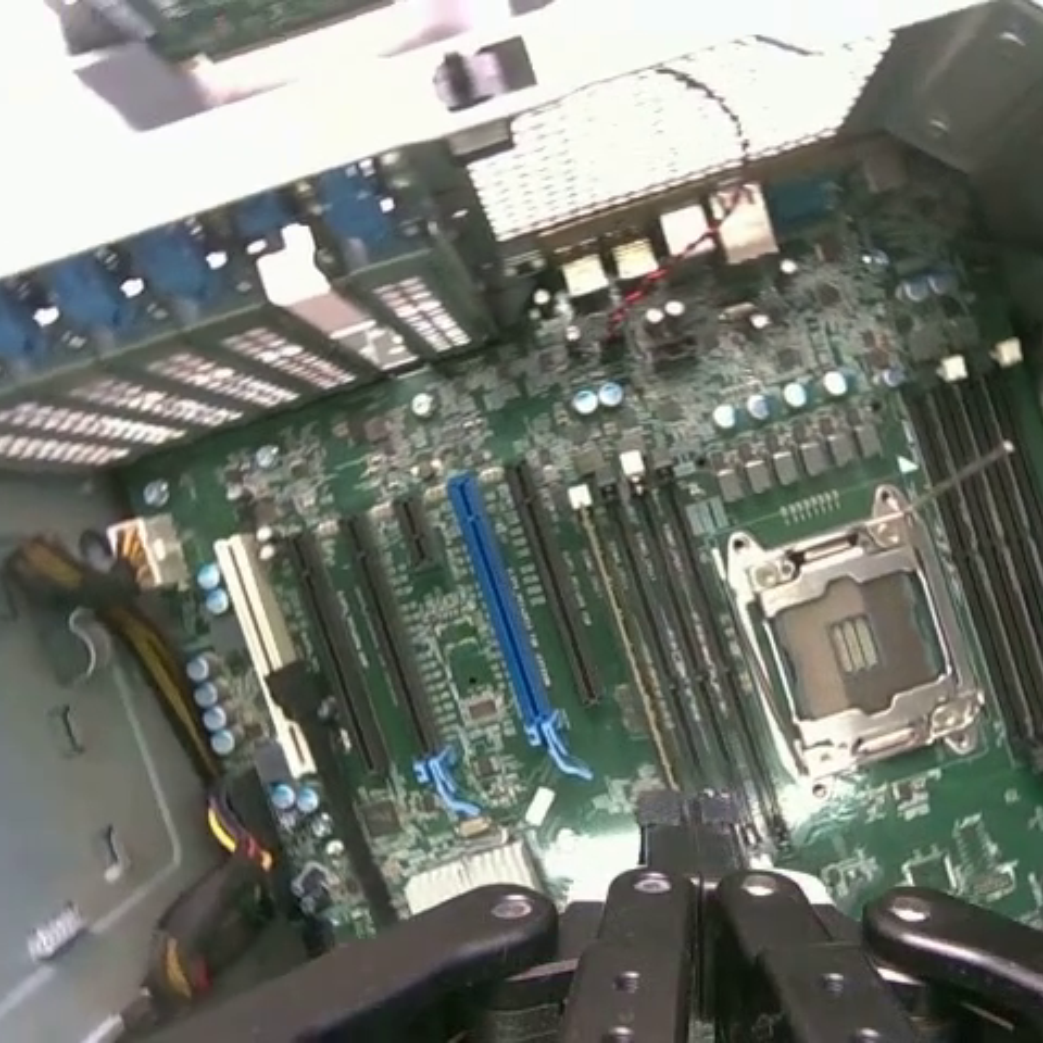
To find the processor socket in a copy of this photo rotated 180 degrees, should you look on the left or right?
left

Moving the processor socket away from the photo's centre by pushing: which side is the pusher on, right or left?
left

Assuming x increases rightward, does the motherboard seen at (724, 533) have a larger x-coordinate than the image's centre pixel?
yes

